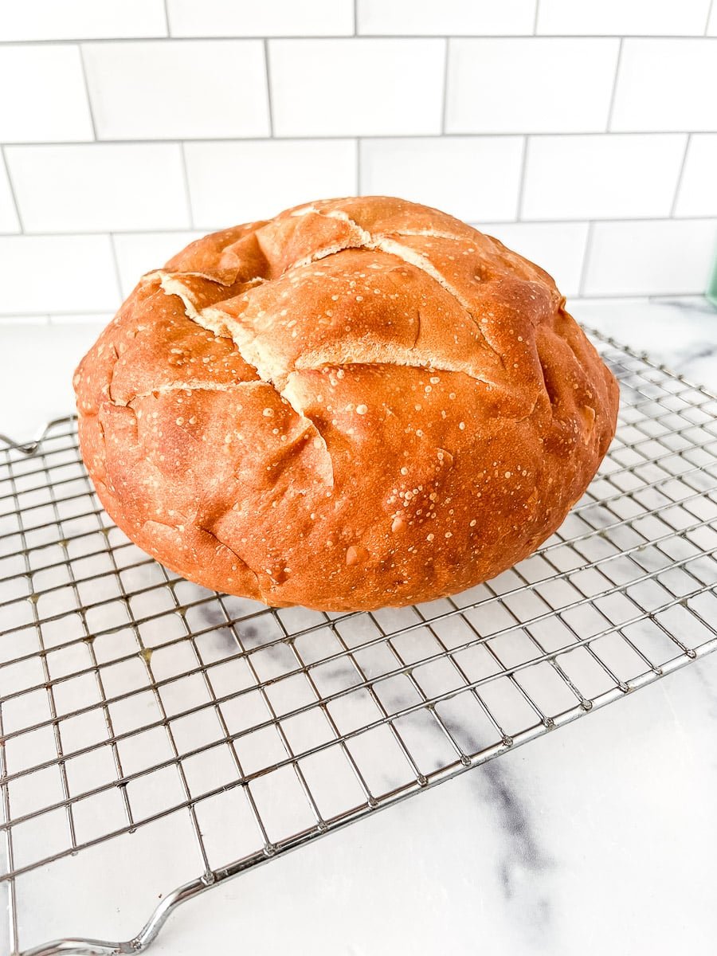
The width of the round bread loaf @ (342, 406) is 0.22 m.
